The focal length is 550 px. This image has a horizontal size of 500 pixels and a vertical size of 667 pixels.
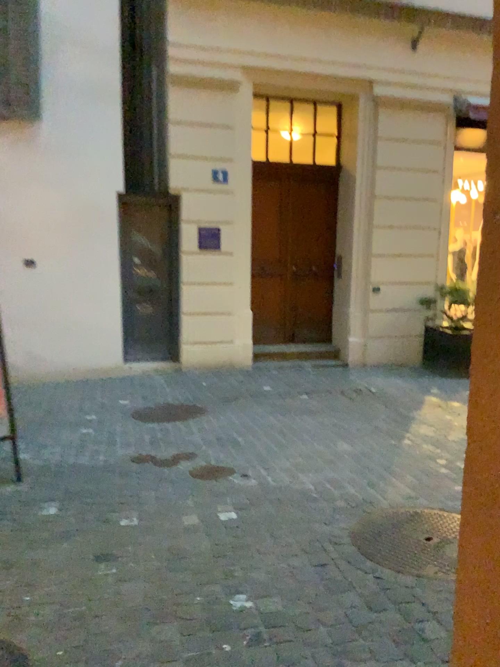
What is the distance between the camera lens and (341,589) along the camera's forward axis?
2170 mm

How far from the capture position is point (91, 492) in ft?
10.5

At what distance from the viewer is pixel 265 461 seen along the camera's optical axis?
3.67 meters

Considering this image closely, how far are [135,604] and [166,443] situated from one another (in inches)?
79.9

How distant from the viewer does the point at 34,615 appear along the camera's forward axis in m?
2.03

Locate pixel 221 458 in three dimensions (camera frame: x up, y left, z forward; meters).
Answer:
(-0.90, 0.19, 3.74)

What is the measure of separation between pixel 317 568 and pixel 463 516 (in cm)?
151

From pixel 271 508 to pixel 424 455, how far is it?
132 centimetres

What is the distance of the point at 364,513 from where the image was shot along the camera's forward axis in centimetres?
285

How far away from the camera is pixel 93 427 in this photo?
455 centimetres

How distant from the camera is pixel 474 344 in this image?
94 centimetres

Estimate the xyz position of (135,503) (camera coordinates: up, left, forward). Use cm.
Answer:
(-97, 62, 303)

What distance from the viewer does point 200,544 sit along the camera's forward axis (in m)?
2.54

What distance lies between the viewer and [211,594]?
214 centimetres

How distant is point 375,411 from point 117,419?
7.45 feet

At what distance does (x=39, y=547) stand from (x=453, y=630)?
82.8 inches

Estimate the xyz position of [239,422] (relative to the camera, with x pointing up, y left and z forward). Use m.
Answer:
(-0.80, 0.08, 4.61)
